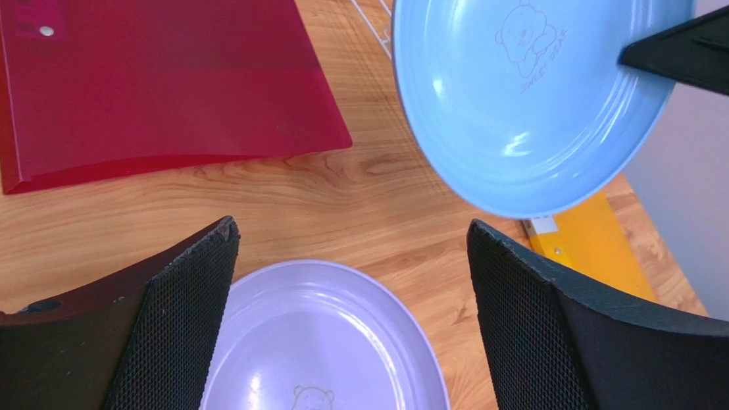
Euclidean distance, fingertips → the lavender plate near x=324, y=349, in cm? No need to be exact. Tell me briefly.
The lavender plate near x=324, y=349 is located 17 cm from the end effector's fingertips.
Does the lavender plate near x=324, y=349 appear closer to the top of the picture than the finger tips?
No.
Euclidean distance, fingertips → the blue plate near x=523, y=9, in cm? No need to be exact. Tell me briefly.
The blue plate near x=523, y=9 is located 17 cm from the end effector's fingertips.
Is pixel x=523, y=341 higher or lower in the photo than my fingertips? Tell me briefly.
Pixel x=523, y=341 is lower in the photo.
